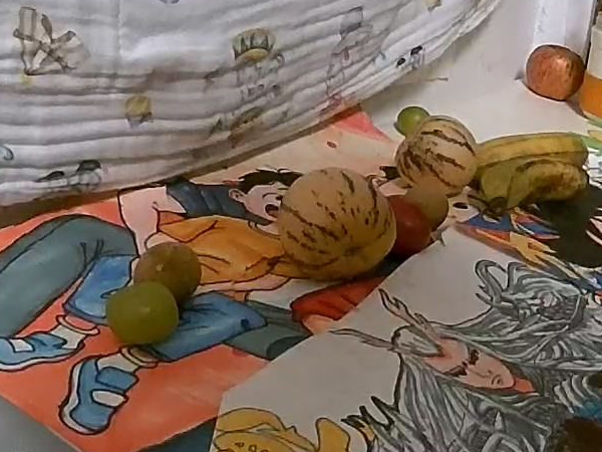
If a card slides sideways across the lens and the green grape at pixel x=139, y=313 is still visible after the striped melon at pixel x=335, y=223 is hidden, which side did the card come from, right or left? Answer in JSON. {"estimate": "right"}
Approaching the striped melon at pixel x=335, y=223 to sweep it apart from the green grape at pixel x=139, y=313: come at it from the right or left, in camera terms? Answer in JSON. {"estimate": "left"}
